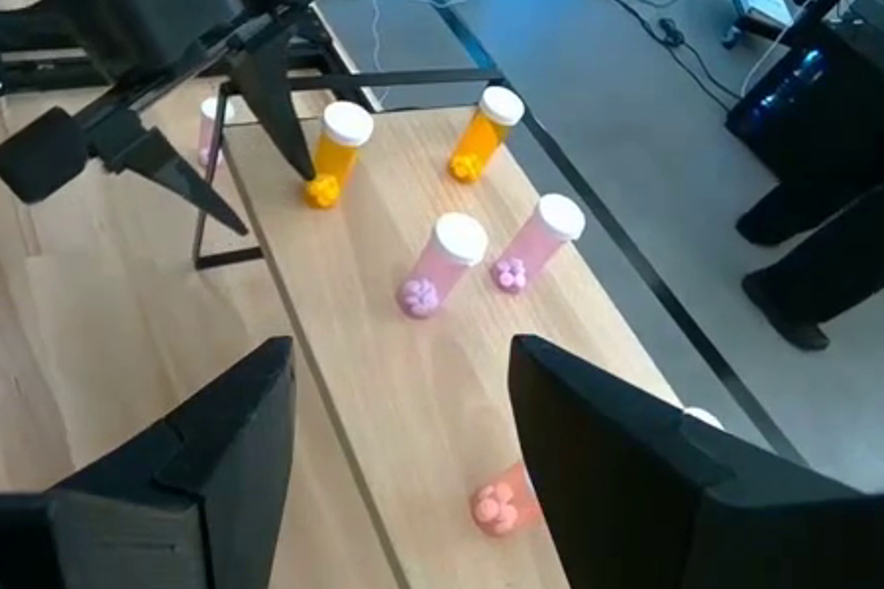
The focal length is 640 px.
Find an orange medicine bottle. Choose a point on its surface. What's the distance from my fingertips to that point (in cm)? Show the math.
Where the fingertips would meet: pixel (413, 358), depth ≈ 10.9 cm
Orange medicine bottle: pixel (499, 114), depth ≈ 37.1 cm
Ahead = object depth − fingertip depth = 37.1 − 10.9 = 26.2 cm
Right of the fingertips ≈ 7.6 cm
Down from the fingertips ≈ -9.8 cm
Total distance = √(ahead² + right² + down²) = √(26.2² + 7.6² + (-9.8)²) = 29.0 cm
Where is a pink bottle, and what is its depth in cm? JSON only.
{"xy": [551, 230], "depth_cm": 32.8}
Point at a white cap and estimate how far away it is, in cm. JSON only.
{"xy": [346, 120], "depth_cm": 35.3}
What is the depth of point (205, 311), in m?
0.475
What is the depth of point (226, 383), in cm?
8.4
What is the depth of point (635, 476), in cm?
6.7
